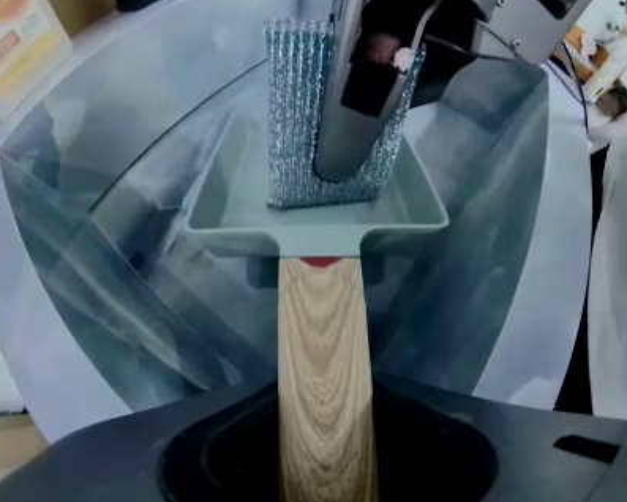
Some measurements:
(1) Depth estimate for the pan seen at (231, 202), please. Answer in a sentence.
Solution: The camera depth at the pan seen at (231, 202) is 16.4 centimeters.
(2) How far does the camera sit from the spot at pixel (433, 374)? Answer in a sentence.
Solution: The depth of the spot at pixel (433, 374) is 10.0 centimeters.
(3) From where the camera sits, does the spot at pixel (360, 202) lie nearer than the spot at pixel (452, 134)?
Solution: yep
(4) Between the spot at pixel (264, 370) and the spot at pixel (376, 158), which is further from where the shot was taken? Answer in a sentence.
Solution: Between the spot at pixel (376, 158) and the spot at pixel (264, 370), the greater distance from the camera belongs to the spot at pixel (264, 370).
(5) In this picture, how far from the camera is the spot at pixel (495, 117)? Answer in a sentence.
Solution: The depth of the spot at pixel (495, 117) is 24.3 centimeters.
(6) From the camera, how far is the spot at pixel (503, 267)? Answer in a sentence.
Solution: Measured from the camera, the spot at pixel (503, 267) is 10.0 centimeters away.
